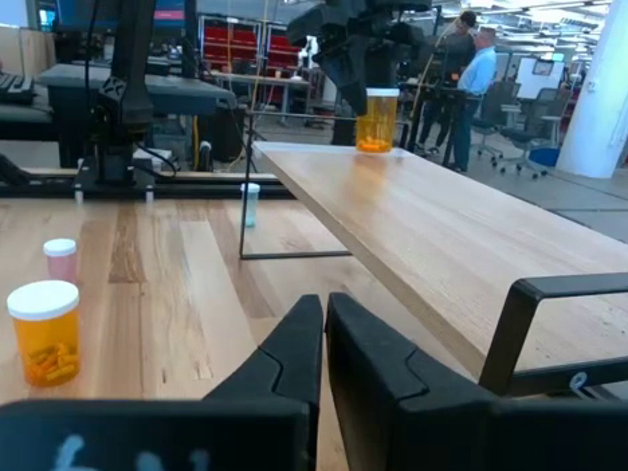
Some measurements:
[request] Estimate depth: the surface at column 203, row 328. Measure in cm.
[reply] Its depth is about 39.7 centimeters.
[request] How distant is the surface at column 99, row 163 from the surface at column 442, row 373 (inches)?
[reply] Close to 28.0 inches.
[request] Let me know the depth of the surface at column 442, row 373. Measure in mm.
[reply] Roughly 67 millimeters.
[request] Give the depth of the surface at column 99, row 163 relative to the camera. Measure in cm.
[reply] Around 66.6 centimeters.
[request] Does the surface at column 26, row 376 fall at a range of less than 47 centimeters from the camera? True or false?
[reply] True
